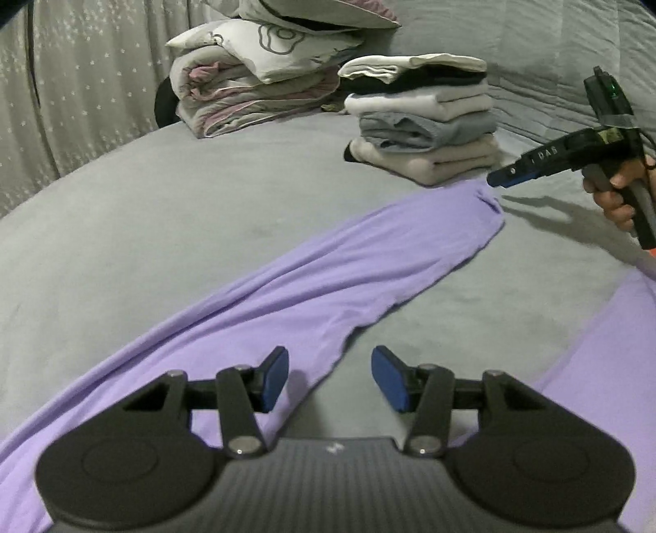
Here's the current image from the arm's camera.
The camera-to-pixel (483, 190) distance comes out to 0.367 m.
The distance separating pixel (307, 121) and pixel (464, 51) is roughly 0.452 m.
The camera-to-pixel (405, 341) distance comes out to 0.193 m.
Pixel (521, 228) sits 0.295 m from the camera.
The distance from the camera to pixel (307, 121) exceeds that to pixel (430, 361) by 0.540 m.
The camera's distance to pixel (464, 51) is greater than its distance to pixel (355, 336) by 0.335 m.
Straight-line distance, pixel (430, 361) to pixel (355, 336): 0.052 m.
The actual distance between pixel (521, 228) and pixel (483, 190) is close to 0.097 m.
